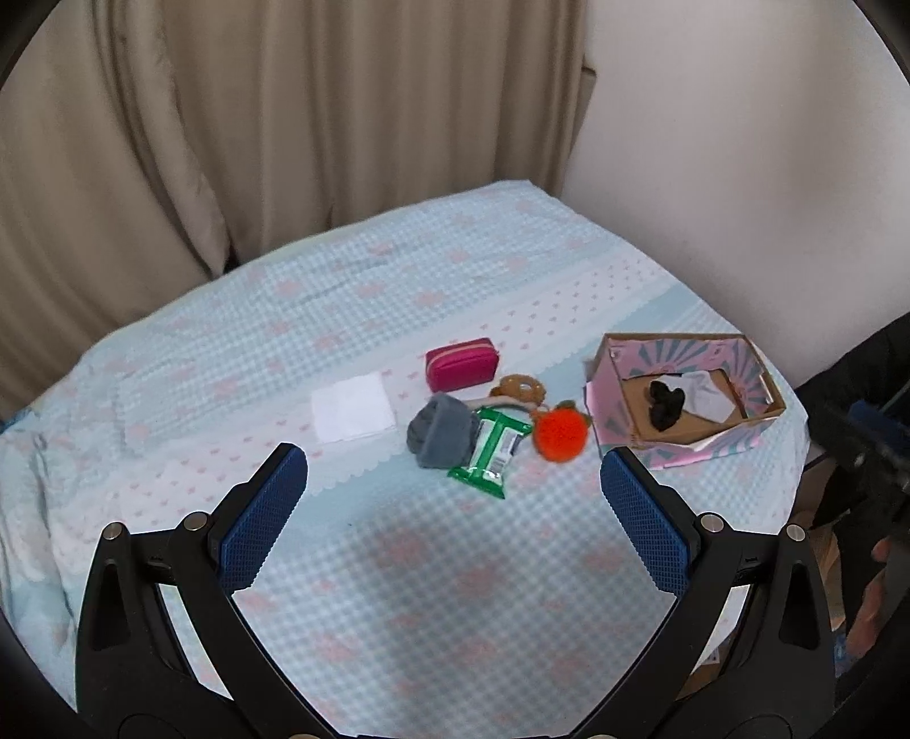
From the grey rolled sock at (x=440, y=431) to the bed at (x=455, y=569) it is 17.2 centimetres.
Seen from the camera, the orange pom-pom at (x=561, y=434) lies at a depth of 43.7 centimetres.
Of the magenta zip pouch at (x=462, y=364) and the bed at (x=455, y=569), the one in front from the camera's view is the bed.
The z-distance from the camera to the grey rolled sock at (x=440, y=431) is 41.4 centimetres.
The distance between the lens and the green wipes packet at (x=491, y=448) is 43.3 centimetres.
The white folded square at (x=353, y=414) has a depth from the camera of 48.7 centimetres.
